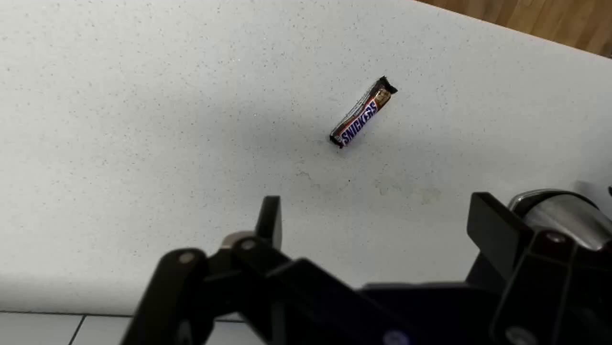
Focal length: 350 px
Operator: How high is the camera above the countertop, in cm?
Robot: 51.8
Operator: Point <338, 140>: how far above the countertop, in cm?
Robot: 2.1
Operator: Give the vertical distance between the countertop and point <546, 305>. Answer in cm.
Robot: 46.9
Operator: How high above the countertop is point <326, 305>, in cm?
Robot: 45.9
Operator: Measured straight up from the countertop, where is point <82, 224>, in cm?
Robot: 0.0
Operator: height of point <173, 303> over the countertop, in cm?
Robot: 44.8
